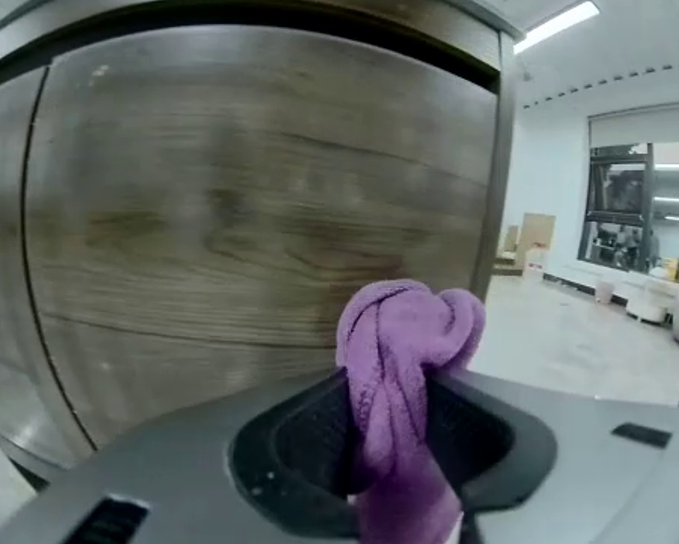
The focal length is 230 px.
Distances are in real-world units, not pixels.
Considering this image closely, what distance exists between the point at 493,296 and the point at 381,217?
2074 mm

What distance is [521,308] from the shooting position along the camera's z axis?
144.5 cm

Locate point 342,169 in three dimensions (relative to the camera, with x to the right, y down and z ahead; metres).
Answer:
(0.000, -0.059, 0.124)

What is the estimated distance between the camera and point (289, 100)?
0.110 meters

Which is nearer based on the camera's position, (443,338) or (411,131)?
(443,338)

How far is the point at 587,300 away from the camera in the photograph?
5.215ft

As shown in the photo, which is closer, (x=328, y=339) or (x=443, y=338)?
(x=443, y=338)

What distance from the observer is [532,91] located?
6.557 feet

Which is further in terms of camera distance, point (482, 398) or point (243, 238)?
point (243, 238)

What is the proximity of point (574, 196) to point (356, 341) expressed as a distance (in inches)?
152.21

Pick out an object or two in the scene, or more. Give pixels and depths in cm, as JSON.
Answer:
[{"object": "cloth", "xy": [399, 407], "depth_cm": 8.2}, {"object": "wood-grain cabinet door", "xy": [243, 219], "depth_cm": 12.4}]

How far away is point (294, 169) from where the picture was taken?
12.1 cm

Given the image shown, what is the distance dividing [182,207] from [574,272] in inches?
148.28

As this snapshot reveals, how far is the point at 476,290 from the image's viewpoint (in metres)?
0.158

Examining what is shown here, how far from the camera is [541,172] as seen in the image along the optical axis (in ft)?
8.050

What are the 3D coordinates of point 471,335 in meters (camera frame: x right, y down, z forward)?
(0.059, 0.030, 0.091)

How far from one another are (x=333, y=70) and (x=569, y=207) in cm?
382.4

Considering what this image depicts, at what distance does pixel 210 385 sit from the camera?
0.482 ft
